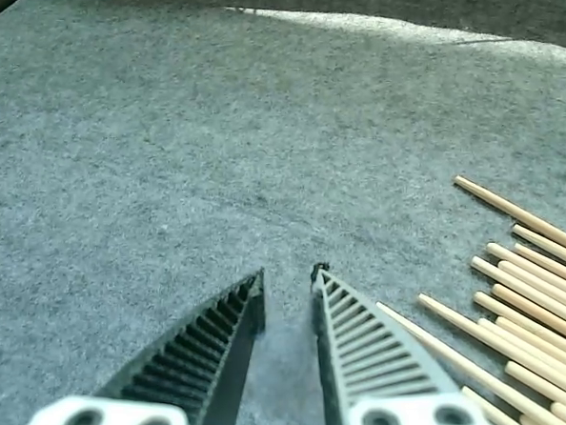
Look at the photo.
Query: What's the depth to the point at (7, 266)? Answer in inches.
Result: 9.6 in.
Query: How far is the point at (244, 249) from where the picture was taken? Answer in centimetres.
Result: 23.8 cm.
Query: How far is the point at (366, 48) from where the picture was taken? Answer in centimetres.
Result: 33.5 cm.
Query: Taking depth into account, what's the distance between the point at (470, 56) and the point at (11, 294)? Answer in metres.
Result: 0.336 m.
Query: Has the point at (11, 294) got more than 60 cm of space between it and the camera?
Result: No.
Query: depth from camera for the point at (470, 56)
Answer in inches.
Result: 12.5 in.
